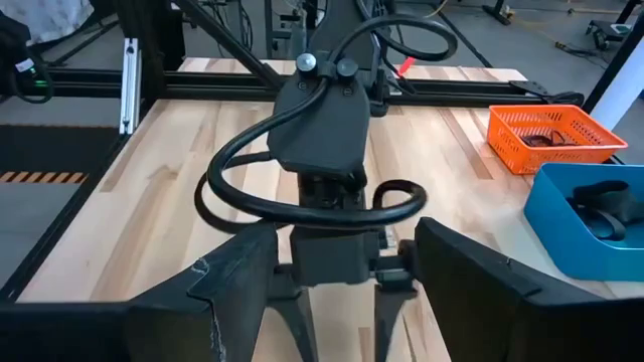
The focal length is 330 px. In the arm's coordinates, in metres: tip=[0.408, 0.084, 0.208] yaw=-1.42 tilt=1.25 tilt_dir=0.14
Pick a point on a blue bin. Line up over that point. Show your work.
Blue bin: pixel (589, 257)
Spot straight below the gripper: below the image
Offset right in the image ≈ 0.259 m
Offset up in the image ≈ 0.126 m
Image right, in the arm's axes = (cos(yaw), sin(yaw)) = (cos(-1.42), sin(-1.42)) = (0.150, -0.989)
Image up, in the arm's axes = (-sin(yaw), cos(yaw)) = (0.989, 0.150)
Move = offset right × image right + offset up × image up = 0.259 × (0.150, -0.989) + 0.126 × (0.989, 0.150) = (0.163, -0.237) m
Target = tip + move = (0.408, 0.084) + (0.163, -0.237) = (0.571, -0.153) m
Length of the move = √(0.163² + (-0.237)²) = 0.288 m
Lined up already (within 0.02 m)? 0.288 ≥ 0.02, so no
